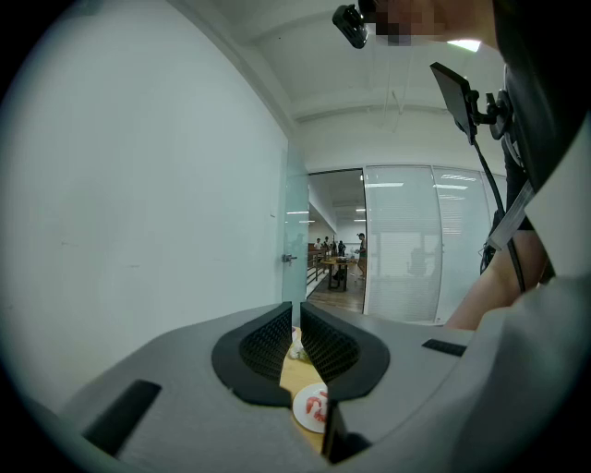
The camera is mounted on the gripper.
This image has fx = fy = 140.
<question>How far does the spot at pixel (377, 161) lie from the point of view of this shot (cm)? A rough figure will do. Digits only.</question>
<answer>181</answer>
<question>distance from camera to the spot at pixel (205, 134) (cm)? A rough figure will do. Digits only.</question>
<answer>60</answer>
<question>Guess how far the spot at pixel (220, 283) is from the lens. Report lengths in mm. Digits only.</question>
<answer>742</answer>
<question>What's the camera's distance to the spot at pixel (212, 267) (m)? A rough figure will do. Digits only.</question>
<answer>0.70</answer>
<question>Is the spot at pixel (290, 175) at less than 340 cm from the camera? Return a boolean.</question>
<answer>true</answer>
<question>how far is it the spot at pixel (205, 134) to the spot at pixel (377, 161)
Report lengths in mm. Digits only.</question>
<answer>2204</answer>
